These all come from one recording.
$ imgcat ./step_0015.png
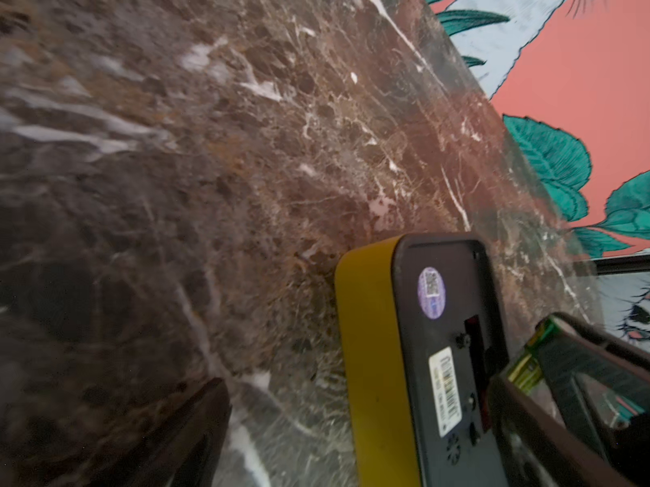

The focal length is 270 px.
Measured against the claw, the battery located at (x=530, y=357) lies right.
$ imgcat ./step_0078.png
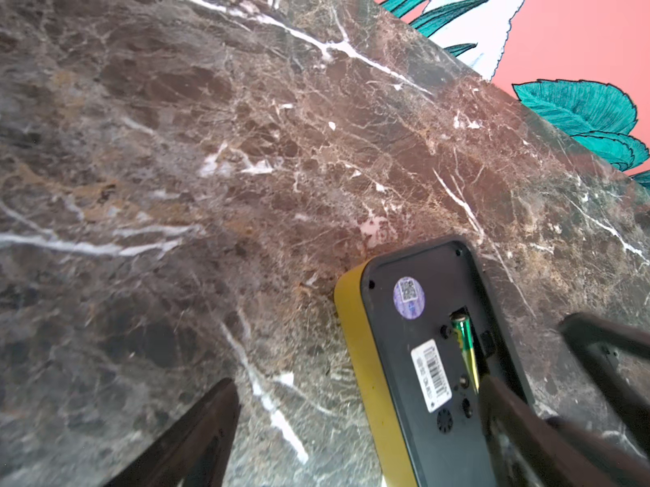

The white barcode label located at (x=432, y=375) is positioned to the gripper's right.
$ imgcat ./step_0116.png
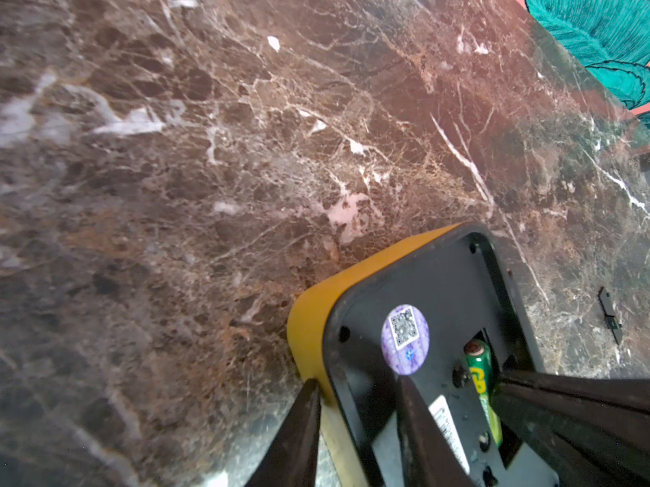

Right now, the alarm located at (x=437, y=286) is 4.9 cm from the gripper tips.
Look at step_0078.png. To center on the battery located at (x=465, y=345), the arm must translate right.
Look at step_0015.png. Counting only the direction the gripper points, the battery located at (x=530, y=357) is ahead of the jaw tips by 2.7 cm.
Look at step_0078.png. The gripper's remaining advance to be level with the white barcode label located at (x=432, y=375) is 4.5 cm.
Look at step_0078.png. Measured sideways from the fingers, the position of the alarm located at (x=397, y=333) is 2.4 cm right.
